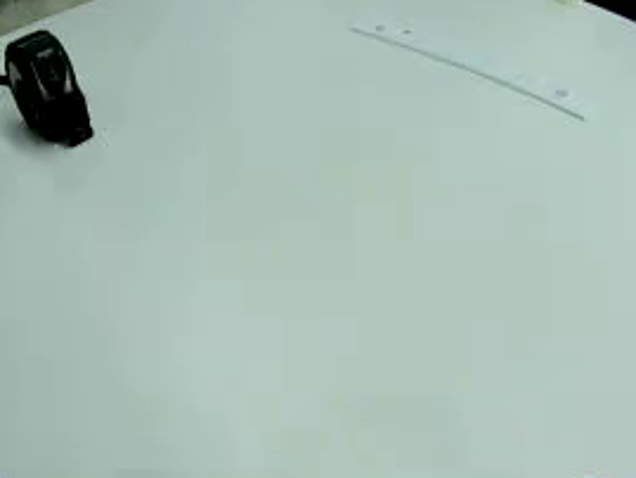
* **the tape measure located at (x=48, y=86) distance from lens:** 349mm
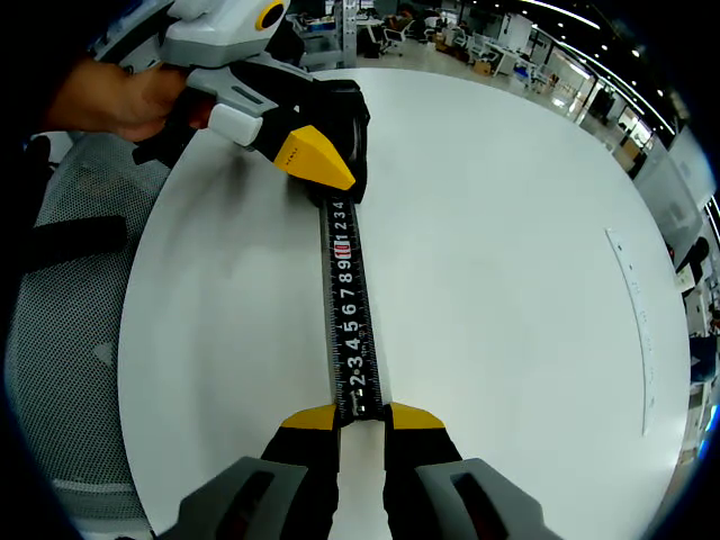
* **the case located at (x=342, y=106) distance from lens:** 129mm
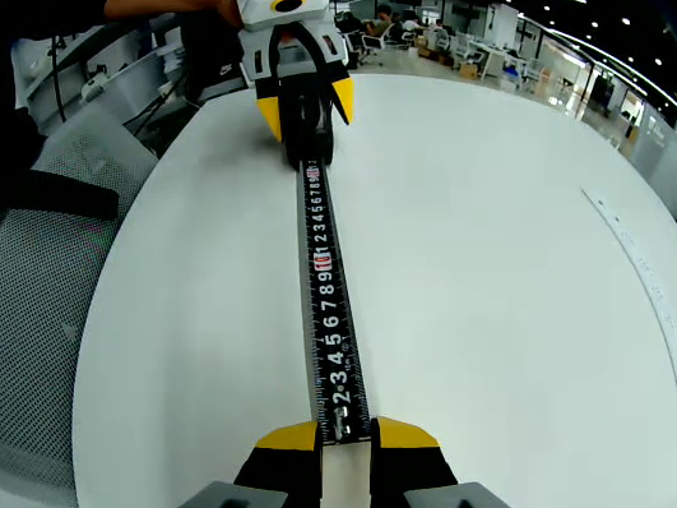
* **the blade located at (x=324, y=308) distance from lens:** 146mm
